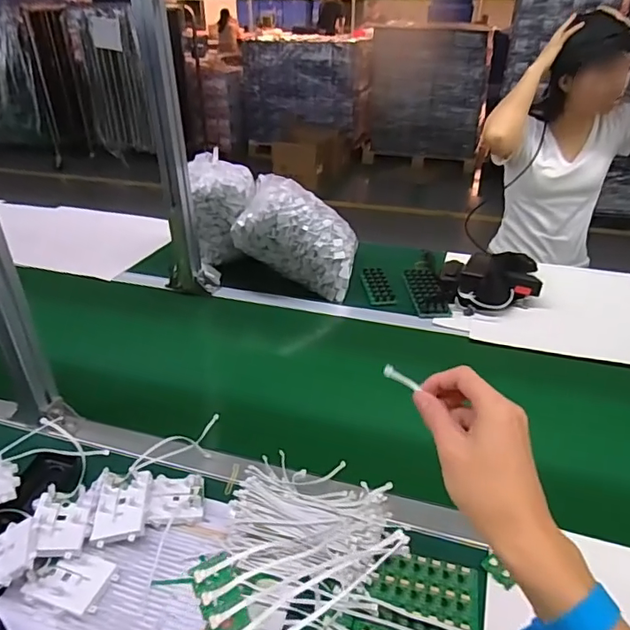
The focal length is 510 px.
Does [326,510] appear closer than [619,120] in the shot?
Yes

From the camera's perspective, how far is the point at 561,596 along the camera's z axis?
310 mm

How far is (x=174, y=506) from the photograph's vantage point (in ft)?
2.026

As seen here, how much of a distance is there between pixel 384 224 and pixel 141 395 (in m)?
1.539

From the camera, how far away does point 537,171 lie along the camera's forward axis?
51.65 inches

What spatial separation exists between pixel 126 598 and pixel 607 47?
4.492ft

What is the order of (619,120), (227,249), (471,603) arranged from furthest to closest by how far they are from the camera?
(619,120), (227,249), (471,603)

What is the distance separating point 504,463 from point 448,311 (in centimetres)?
68.8

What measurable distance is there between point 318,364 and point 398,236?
1.294m

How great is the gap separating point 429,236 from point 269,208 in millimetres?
1449

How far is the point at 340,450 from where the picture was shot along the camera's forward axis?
1192mm

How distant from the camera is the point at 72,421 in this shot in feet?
2.455

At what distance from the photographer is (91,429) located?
0.767m

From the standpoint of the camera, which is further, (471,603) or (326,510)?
(326,510)

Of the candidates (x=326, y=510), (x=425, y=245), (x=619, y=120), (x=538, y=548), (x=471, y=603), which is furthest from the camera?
(x=425, y=245)

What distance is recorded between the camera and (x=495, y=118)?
44.25 inches

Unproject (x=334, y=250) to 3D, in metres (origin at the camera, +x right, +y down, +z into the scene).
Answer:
(0.039, -0.133, 1.055)

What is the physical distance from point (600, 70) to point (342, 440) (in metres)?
1.038

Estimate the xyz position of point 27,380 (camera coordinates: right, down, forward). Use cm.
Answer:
(-38.6, 8.9, 68.6)

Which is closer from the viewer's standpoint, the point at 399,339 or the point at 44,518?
the point at 44,518

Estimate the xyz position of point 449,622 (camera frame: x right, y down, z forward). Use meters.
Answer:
(0.137, 0.311, 0.516)

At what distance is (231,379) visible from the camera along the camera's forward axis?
1.204m

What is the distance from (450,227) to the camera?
2.318 m
